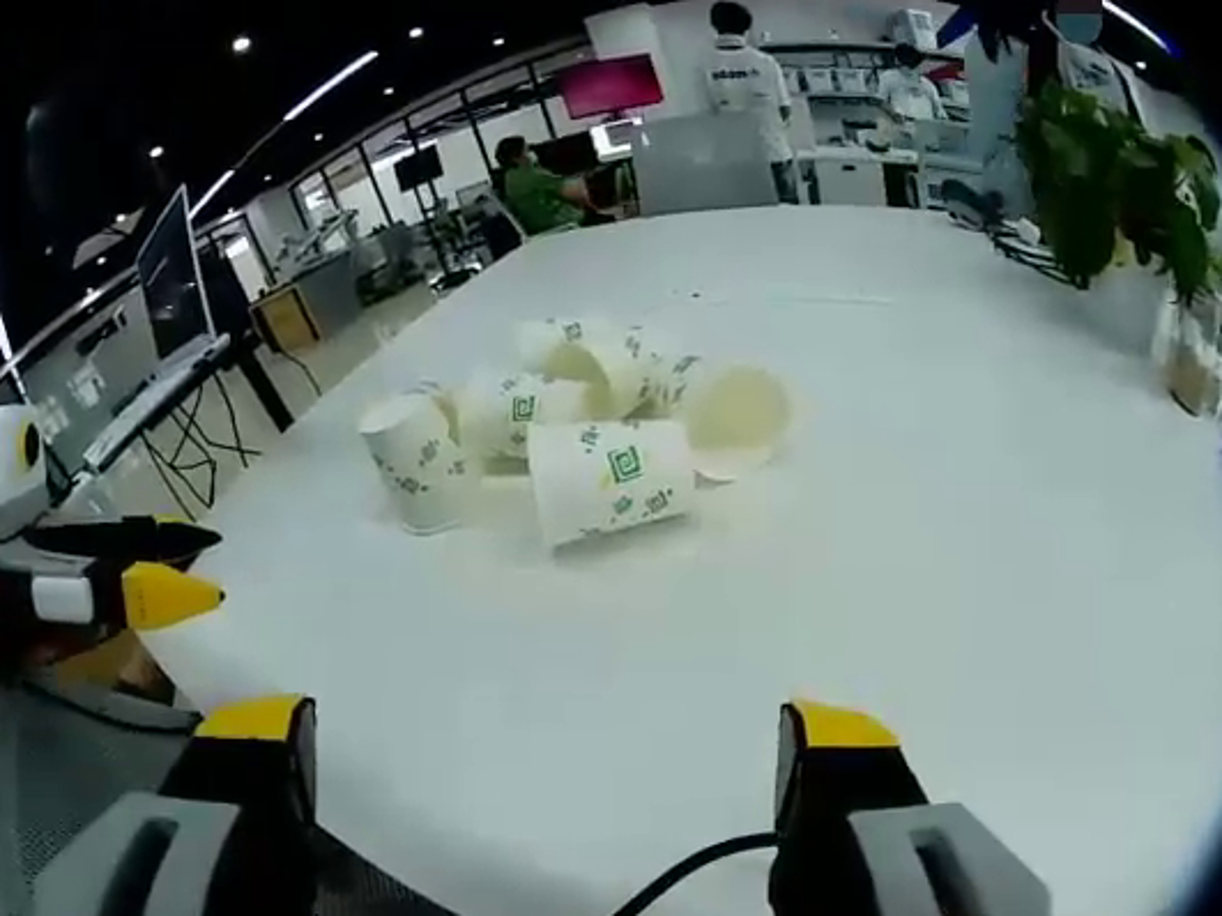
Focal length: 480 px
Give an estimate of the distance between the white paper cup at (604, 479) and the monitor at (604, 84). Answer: 2.898 meters
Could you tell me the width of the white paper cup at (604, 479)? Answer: 0.056 meters
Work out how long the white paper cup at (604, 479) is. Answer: 0.082 meters
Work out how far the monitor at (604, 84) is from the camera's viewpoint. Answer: 2.098 meters
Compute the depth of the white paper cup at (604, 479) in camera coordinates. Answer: 0.244 meters
